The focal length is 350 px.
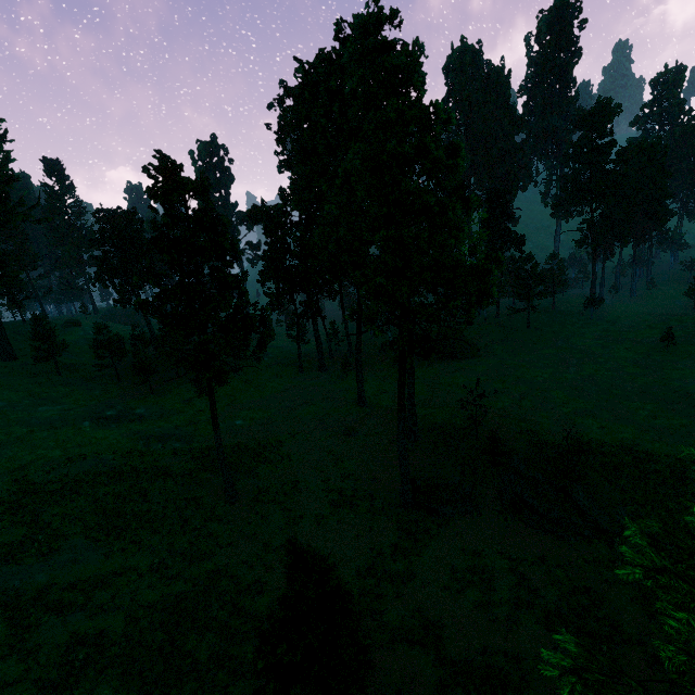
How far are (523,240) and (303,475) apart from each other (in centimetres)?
5698

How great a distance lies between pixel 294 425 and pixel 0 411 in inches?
1194

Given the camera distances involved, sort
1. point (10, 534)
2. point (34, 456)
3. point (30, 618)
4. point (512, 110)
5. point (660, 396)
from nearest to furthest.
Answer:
point (30, 618), point (10, 534), point (34, 456), point (660, 396), point (512, 110)

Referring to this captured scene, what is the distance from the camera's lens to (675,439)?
100 ft

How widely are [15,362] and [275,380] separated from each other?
37856mm

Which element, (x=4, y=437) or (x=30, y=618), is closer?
(x=30, y=618)

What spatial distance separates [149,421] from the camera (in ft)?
127

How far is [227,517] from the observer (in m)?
26.0

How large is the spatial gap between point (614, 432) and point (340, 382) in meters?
32.5

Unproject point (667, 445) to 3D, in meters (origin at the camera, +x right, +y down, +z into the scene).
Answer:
(27.55, 8.47, 29.94)

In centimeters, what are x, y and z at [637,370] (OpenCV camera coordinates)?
(3777, 304, 4519)

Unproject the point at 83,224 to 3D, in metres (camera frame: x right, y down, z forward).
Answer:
(-59.16, -27.58, 77.75)

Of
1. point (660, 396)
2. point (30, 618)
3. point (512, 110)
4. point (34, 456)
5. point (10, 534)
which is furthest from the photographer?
point (512, 110)

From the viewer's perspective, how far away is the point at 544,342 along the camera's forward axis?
197 ft

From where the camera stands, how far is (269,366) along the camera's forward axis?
2329 inches

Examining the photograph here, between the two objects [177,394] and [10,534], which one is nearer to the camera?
[10,534]

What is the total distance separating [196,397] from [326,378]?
60.9 ft

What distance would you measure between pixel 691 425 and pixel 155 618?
1751 inches

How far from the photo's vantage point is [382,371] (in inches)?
2261

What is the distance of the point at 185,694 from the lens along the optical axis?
15.5 meters

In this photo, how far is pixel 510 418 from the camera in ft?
122

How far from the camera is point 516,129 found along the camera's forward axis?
2997 inches

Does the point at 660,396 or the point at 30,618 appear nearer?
the point at 30,618
